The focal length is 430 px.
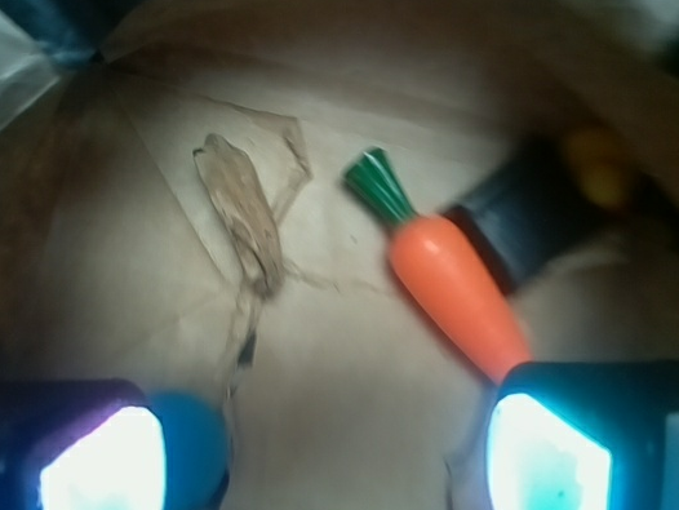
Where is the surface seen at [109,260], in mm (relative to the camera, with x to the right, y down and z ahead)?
(-93, 2, 164)

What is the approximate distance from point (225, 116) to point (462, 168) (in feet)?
0.332

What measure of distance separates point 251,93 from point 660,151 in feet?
0.480

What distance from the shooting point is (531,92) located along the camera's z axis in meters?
0.171

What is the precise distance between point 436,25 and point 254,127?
80 millimetres

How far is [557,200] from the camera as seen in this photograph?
0.169m

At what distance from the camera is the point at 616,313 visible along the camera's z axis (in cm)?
18.3

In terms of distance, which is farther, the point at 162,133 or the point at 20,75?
the point at 162,133

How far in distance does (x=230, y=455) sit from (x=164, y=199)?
0.107 meters

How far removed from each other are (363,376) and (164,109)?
5.38 inches

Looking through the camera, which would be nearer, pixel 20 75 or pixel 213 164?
pixel 20 75

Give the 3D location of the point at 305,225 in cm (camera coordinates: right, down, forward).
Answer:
(-1.4, -1.2, 17.4)

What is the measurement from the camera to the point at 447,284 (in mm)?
164

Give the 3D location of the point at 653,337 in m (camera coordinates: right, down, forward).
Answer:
(0.132, 0.035, 0.178)

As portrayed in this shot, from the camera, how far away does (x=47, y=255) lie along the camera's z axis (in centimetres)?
16.1

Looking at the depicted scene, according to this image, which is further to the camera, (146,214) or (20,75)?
(146,214)

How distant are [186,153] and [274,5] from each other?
65mm

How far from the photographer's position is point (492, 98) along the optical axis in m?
0.177

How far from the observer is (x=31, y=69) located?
78mm

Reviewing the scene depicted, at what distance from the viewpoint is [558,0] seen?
12.0cm

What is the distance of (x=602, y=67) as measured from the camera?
0.131 meters
